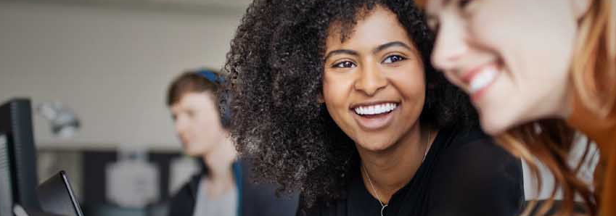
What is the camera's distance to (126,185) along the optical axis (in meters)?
7.73

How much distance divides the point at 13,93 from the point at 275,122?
21.2 ft

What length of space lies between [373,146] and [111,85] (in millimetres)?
6693

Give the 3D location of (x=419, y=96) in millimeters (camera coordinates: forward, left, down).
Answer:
(1391, -178, -18)

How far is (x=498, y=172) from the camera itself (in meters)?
1.36

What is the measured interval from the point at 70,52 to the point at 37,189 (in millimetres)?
6390

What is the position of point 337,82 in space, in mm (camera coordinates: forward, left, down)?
(1410, -47, -41)

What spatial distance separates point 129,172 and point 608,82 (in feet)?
23.6

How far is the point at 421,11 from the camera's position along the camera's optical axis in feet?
4.61

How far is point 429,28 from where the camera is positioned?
139cm

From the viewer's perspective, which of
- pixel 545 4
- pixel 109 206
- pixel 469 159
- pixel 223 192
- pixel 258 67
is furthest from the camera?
pixel 109 206

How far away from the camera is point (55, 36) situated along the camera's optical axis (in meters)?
7.68

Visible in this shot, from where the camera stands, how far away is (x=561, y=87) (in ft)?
2.63

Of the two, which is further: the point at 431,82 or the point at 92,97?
the point at 92,97

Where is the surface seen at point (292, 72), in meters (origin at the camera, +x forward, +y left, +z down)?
(1.54, 0.03, -0.06)

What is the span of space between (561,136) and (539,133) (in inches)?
1.1

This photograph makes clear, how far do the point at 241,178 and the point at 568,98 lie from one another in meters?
2.17

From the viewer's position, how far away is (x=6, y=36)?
755 centimetres

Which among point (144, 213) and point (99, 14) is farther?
point (99, 14)

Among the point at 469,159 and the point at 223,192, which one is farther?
the point at 223,192

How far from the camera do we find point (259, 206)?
9.03 feet

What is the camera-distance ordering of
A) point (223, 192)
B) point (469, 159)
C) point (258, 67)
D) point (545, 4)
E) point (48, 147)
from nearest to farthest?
point (545, 4) → point (469, 159) → point (258, 67) → point (223, 192) → point (48, 147)

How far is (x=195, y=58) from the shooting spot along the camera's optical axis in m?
8.00
